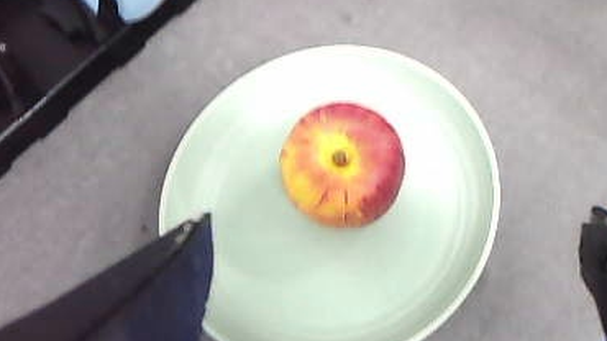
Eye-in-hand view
The fingertips would draw even with the apple @ (342, 163) after a forward move of 9.9 in.
The fingertips would draw even with the plate @ (274, 299) after a forward move of 9.7 in.
The sideways correction needed to align the end effector with the plate @ (274, 299) is 2.8 in to the left.
For the fingers to line up with the apple @ (342, 163), the hand should shift 1.2 in to the left.
On the wrist cam picture, the plate @ (274, 299) is away from where the fingers aim, vertically, by 7.7 in down.
